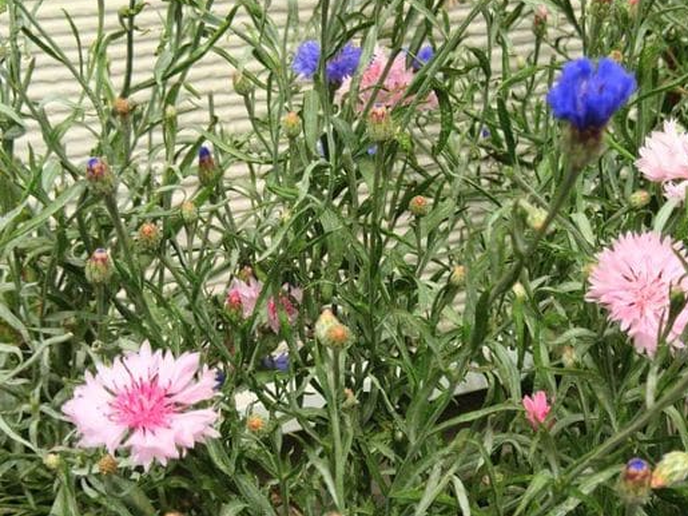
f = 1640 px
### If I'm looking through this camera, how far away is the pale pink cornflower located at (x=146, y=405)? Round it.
43 cm

